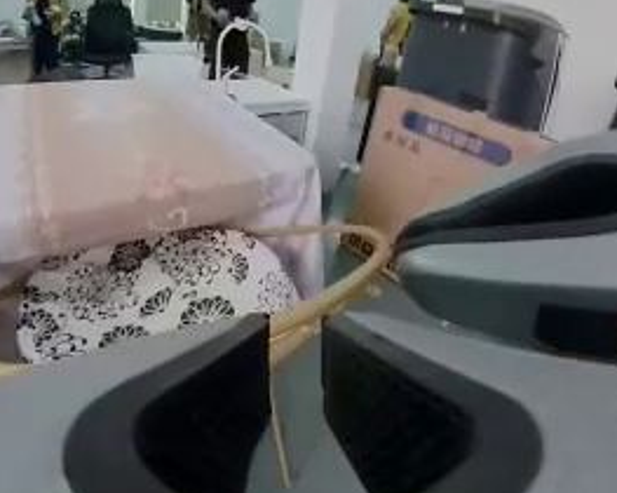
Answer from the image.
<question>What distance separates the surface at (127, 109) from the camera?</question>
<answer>roughly 65.9 centimetres</answer>
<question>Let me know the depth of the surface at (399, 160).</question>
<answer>roughly 120.5 centimetres</answer>
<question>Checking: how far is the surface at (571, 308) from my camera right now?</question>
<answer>roughly 8.0 centimetres</answer>
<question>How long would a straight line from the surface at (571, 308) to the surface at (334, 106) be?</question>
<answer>roughly 160.1 centimetres</answer>
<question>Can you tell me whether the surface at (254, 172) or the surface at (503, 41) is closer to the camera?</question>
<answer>the surface at (254, 172)</answer>
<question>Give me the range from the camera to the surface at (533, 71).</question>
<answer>roughly 102.1 centimetres</answer>
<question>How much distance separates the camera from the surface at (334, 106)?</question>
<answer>roughly 153.9 centimetres</answer>
